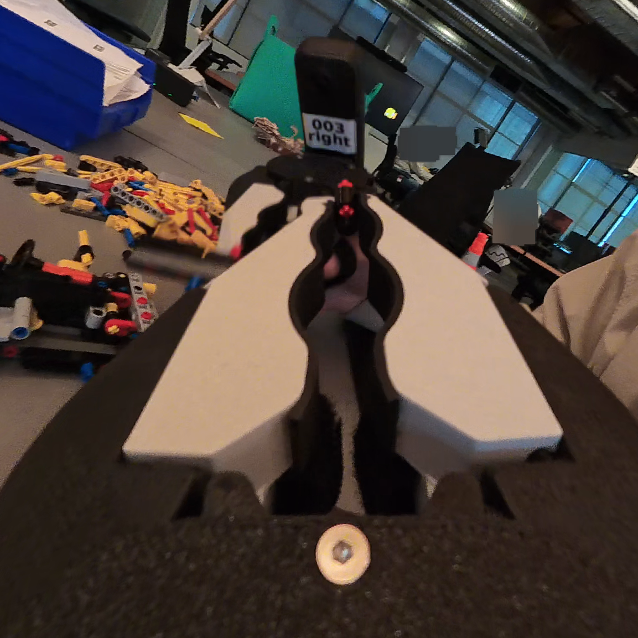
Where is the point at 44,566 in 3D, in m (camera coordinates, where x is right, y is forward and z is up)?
(-0.031, 0.061, -0.027)

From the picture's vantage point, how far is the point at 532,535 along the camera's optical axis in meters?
0.055

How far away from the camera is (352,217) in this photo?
134 millimetres

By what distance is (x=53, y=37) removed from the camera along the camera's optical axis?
39.1 cm

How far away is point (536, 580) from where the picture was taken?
0.052m

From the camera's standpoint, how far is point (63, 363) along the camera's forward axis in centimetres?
23.7

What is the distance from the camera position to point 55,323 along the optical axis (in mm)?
249

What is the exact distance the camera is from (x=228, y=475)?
0.066 metres

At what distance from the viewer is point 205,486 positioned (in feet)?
0.221

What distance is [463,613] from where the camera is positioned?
0.050m
